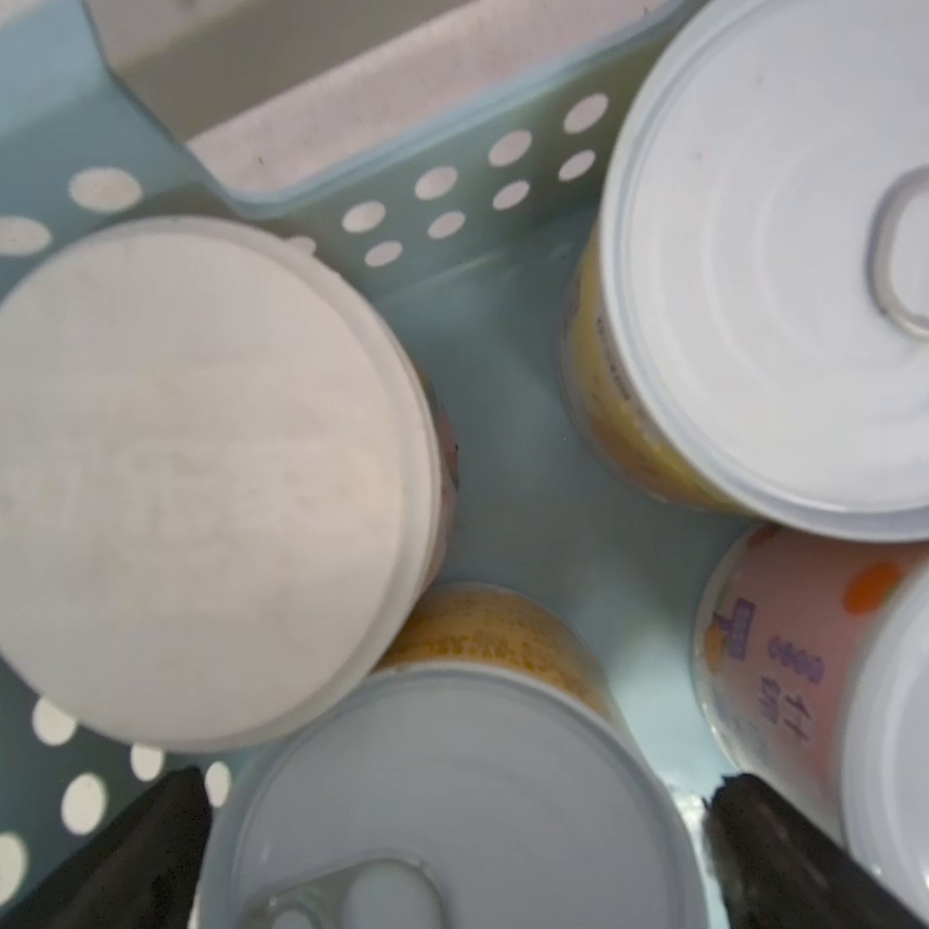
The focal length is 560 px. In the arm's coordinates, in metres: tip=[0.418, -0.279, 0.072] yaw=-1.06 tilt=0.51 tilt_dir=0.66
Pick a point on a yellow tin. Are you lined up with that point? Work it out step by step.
Yellow tin: pixel (450, 859)
Where the gripper would land: (466, 804)
Offset right in the picture ≈ -0.001 m
Offset up in the picture ≈ -0.002 m
Picture right, in the arm's axes = (cos(yaw), sin(yaw)) = (cos(-1.06), sin(-1.06)) = (0.489, -0.872)
Picture up, in the arm's axes = (-sin(yaw), cos(yaw)) = (0.872, 0.489)
Move = offset right × picture right + offset up × picture up = -0.001 × (0.489, -0.872) + (-0.002) × (0.872, 0.489) = (-0.002, 0.000) m
Goal = tip + move = (0.418, -0.279) + (-0.002, 0.000) = (0.416, -0.279) m
Length of the move = √((-0.002)² + 0.000²) = 0.002 m
Lined up (within 0.02 m)? 0.002 < 0.02, so yes
